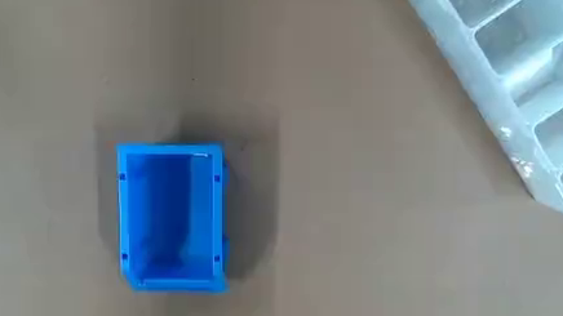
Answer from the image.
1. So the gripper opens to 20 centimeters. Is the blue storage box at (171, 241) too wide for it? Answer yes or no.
no
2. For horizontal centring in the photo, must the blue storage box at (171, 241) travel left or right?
right
